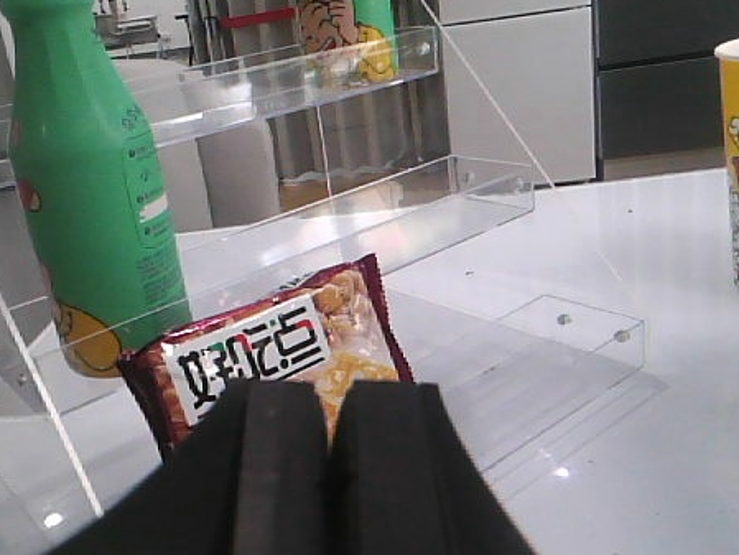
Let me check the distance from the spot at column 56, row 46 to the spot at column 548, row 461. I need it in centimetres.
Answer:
32.6 cm.
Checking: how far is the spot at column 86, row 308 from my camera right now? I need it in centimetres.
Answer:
37.2 cm.
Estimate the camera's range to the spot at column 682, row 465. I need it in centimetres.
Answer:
43.6 cm.
